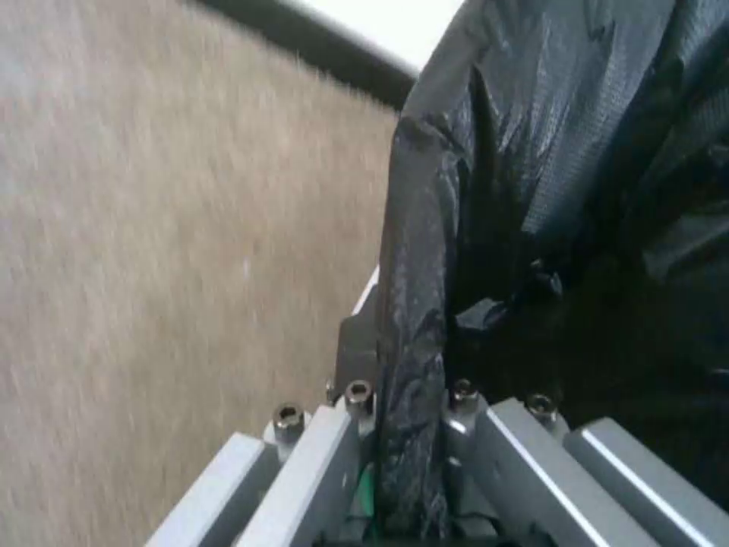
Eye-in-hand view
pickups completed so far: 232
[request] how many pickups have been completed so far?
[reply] 232 pickups have been completed so far.
[request] Would you say the spot at [257, 244] or the spot at [106, 474] is farther from the camera?
[reply] the spot at [257, 244]
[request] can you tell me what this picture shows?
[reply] a metal gripper is holding the edge of a black plastic bag above a beige-brown carpet.
[request] Is the spot at [124, 153] further back in the scene than the spot at [252, 91]?
[reply] no
[request] How far away does the spot at [123, 139] sit from the point where this was shot?
[reply] 380 mm
[request] Find which of the spot at [321, 175] and the carpet at [168, 229] lies farther from the camera.
[reply] the spot at [321, 175]
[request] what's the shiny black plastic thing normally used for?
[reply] it looks like a trash bag, which is normally used for holding garbage.
